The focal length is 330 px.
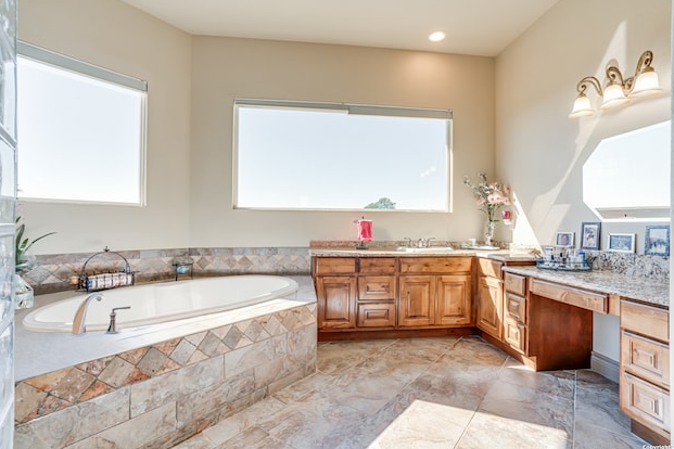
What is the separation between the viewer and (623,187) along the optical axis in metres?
2.21

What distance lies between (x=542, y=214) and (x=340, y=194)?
6.41 ft

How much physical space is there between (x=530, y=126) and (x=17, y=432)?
3987mm

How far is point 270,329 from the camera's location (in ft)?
6.66

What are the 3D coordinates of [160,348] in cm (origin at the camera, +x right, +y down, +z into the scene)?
(-83, 59, 155)

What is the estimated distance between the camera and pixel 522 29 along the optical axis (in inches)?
127

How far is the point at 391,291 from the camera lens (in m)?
3.05

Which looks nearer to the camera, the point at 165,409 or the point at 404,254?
the point at 165,409

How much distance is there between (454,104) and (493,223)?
1.41 m

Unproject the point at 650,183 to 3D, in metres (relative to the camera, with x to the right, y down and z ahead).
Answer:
(1.98, -0.26, 2.04)

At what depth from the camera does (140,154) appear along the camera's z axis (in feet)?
9.99

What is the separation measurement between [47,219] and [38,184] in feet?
0.90

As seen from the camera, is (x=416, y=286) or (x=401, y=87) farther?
(x=401, y=87)

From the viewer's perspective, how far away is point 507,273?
2598 millimetres

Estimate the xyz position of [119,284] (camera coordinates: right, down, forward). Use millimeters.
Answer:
(-1754, 489, 2662)

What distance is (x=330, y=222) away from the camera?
3513mm

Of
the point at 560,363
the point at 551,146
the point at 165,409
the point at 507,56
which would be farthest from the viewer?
the point at 507,56

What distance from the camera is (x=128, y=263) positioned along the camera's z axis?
2.92m

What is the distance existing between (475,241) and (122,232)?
139 inches

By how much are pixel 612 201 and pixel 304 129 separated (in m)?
2.76

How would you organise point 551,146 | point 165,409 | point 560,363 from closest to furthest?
point 165,409
point 560,363
point 551,146

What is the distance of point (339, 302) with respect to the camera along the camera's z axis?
3.00 metres

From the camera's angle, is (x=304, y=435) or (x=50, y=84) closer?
(x=304, y=435)
